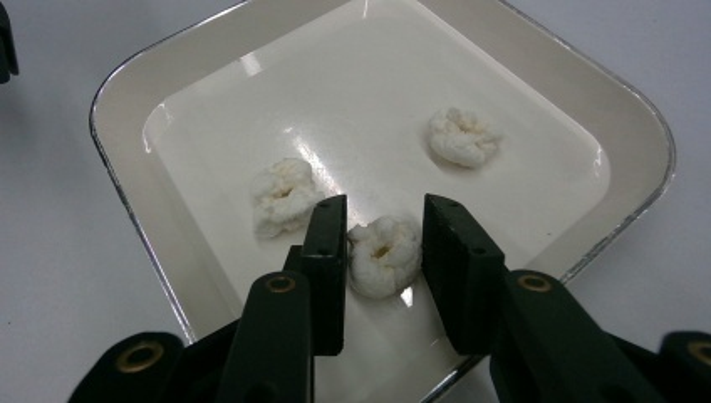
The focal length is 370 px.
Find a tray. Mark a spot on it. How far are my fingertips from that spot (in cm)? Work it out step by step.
Where the fingertips would meet: pixel (383, 229), depth ≈ 11.2 cm
Tray: pixel (312, 79), depth ≈ 14.7 cm
Ahead = object depth - fingertip depth = 14.7 - 11.2 = 3.5 cm
Right of the fingertips ≈ -2.6 cm
Down from the fingertips ≈ -5.8 cm
Distance = √(ahead² + right² + down²) = √(3.5² + (-2.6)² + (-5.8)²) = 7.3 cm
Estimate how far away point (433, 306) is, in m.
0.104
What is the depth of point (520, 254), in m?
0.110
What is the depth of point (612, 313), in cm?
10.4
